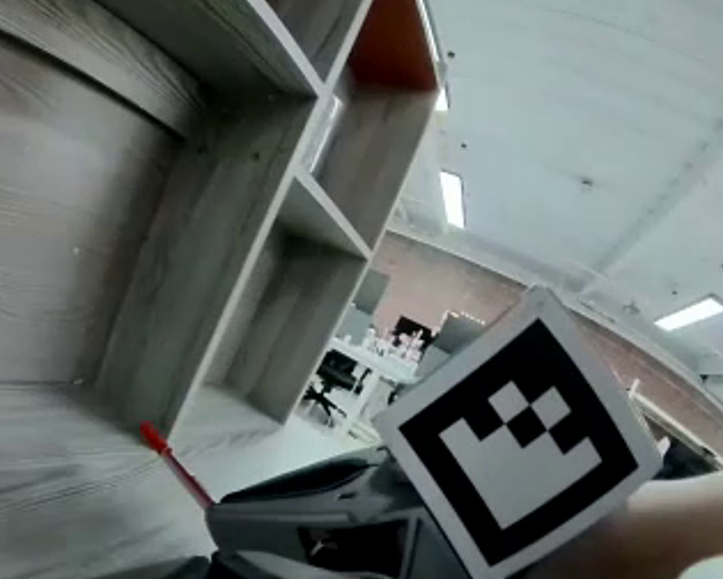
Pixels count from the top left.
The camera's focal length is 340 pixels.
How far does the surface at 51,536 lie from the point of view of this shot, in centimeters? Maybe 10.1 centimeters.
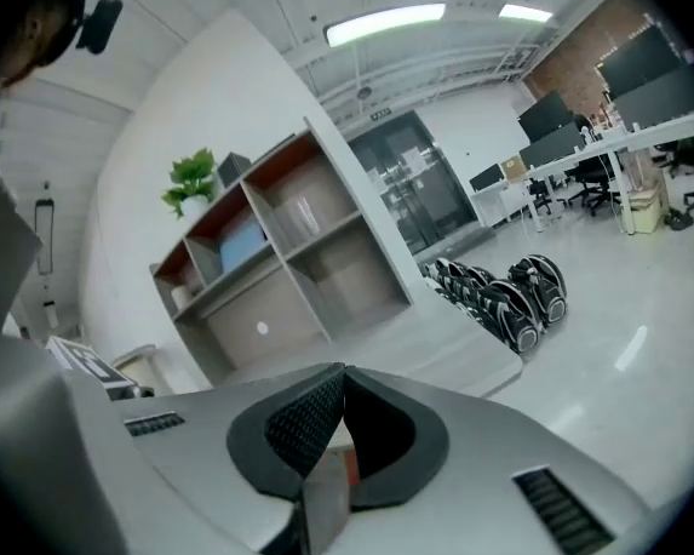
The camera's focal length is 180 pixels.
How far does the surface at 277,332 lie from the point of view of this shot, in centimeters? Maybe 68.5 centimeters.
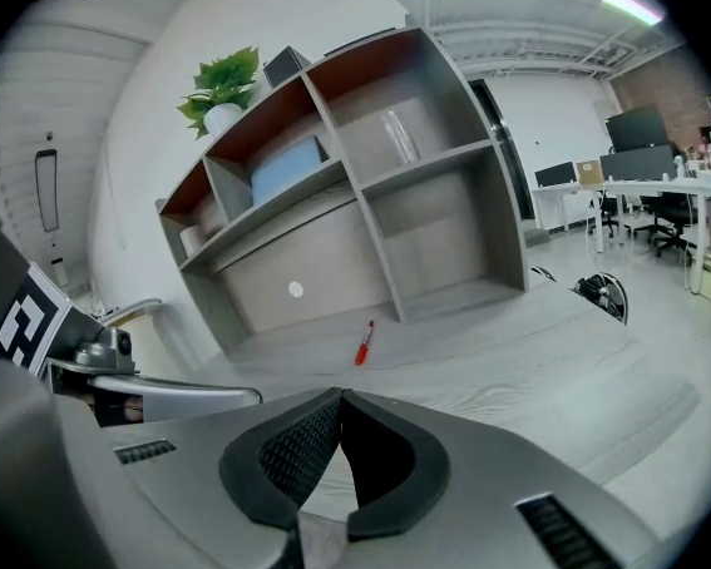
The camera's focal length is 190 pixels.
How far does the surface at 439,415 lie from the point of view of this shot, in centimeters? Maybe 6.7 centimeters.
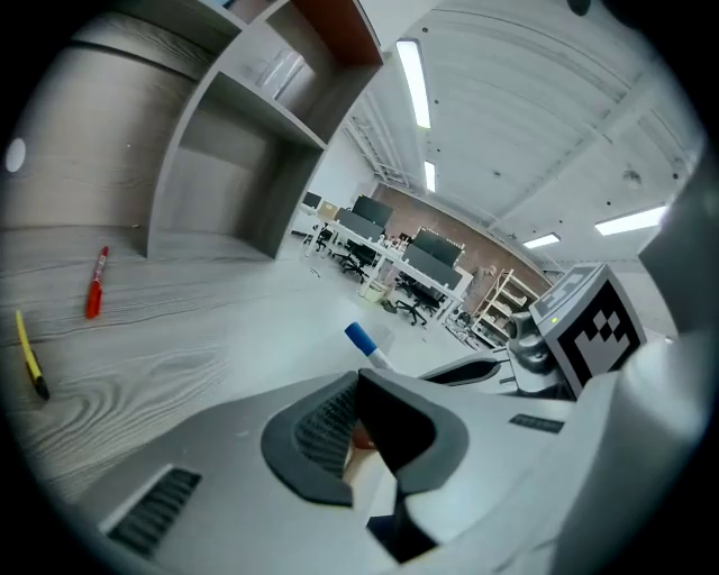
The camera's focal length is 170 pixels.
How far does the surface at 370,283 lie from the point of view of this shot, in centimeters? Maybe 249.4 centimeters.
